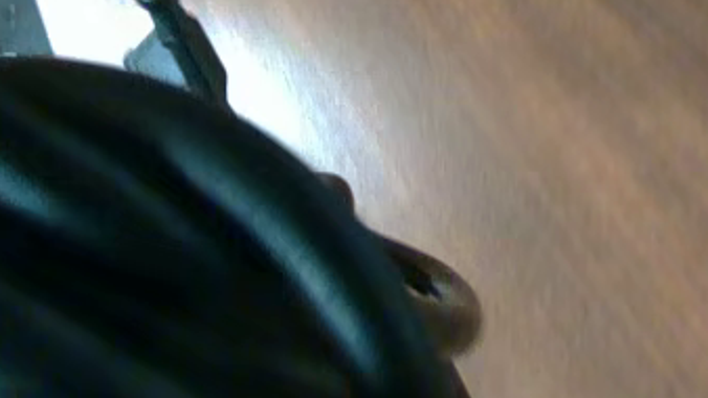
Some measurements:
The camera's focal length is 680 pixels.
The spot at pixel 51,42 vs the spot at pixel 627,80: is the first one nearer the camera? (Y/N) N
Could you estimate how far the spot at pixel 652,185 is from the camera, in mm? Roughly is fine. 361 mm
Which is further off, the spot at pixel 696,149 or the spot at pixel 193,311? the spot at pixel 696,149
